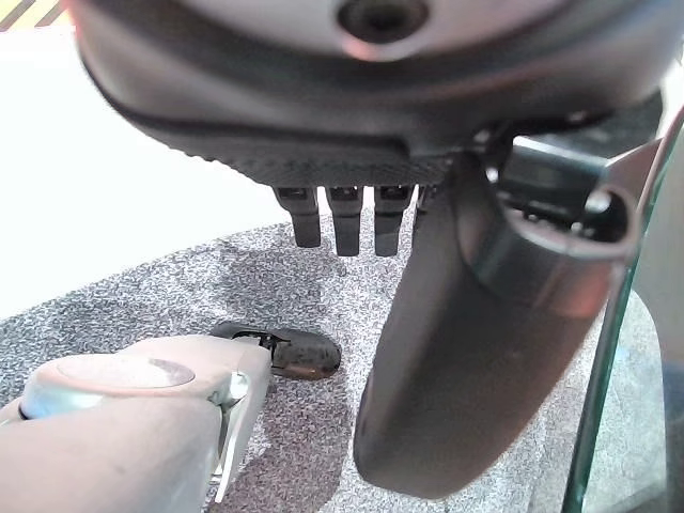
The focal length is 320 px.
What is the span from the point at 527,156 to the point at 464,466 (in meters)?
0.078

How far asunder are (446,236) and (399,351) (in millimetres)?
29

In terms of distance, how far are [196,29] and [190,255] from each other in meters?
0.466

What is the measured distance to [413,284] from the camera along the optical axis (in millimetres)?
69

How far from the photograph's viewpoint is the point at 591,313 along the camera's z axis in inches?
2.42

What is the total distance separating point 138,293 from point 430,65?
0.516m

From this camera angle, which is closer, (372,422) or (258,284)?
(372,422)

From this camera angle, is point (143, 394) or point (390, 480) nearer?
point (390, 480)

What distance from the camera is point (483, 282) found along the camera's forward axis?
0.182 feet

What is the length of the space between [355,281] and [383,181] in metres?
0.455

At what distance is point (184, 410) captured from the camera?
176mm

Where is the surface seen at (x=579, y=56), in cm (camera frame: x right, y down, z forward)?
(4.7, -4.5, 6.8)

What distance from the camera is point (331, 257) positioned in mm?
527

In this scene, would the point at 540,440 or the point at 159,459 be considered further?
the point at 540,440

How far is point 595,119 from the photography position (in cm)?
7.5

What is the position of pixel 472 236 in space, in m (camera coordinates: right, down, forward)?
(0.019, -0.005, 0.055)

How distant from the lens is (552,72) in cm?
7.0

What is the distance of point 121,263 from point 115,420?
397 mm

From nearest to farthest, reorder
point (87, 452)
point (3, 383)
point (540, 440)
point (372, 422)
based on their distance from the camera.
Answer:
1. point (372, 422)
2. point (87, 452)
3. point (3, 383)
4. point (540, 440)

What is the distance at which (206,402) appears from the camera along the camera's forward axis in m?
0.199

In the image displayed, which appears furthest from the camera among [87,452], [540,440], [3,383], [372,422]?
[540,440]

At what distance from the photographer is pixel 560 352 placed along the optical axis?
6.2 centimetres

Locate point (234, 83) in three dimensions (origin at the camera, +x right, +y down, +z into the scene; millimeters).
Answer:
(-29, -43, 75)
